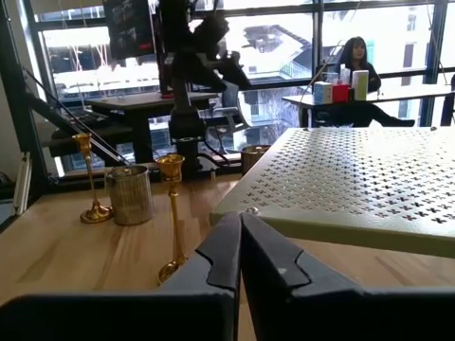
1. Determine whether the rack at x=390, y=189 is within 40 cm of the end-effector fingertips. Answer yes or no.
Yes.
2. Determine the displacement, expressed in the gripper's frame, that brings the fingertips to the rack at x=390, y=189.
Right: 12.9 cm; down: 4.4 cm; forward: 12.8 cm.
